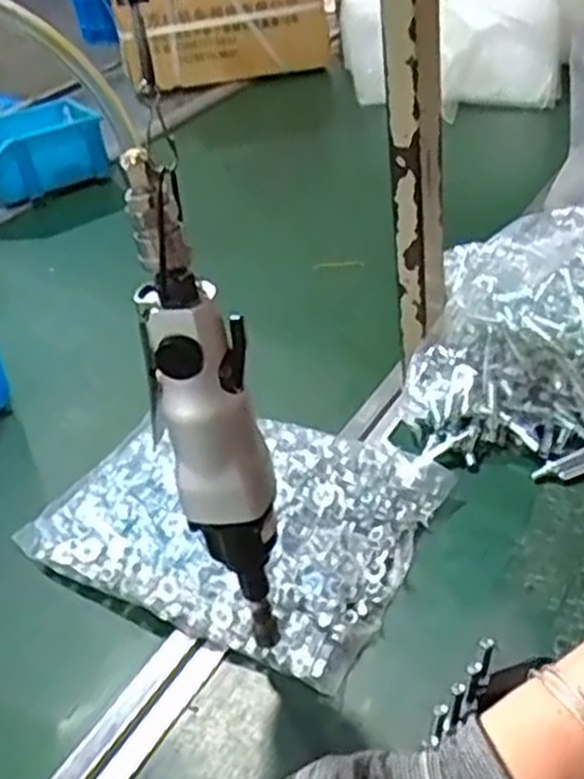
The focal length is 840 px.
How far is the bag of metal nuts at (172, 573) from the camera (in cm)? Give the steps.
Edges: (68, 489), (380, 627)
Actual size parallel to the image plane ≈ 25.5 cm
Size in the image = √((380 - 68)² + (627 - 489)²) = 341 px
Depth = focal length × actual size / size in the image = 840 × 25.5 / 341 = 62.8 cm
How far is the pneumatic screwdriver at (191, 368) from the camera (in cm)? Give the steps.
Edges: (163, 168), (258, 644)
Actual size parallel to the image plane ≈ 25.5 cm
Size in the image = √((258 - 163)² + (644 - 168)²) = 485 px
Depth = focal length × actual size / size in the image = 840 × 25.5 / 485 = 44.2 cm
